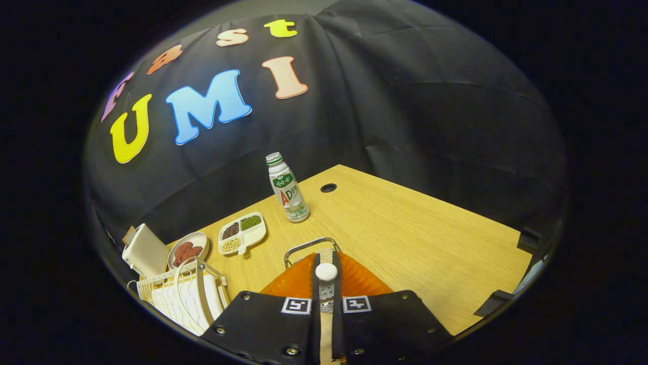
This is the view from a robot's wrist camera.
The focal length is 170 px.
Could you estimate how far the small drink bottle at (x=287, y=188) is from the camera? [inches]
14.0 in
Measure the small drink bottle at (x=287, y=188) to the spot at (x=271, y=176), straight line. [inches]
1.8 in
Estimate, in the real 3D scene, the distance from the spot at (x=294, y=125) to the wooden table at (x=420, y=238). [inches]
27.8 in
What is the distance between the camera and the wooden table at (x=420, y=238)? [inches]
10.1 in
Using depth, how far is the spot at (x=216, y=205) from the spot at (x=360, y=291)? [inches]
28.7 in
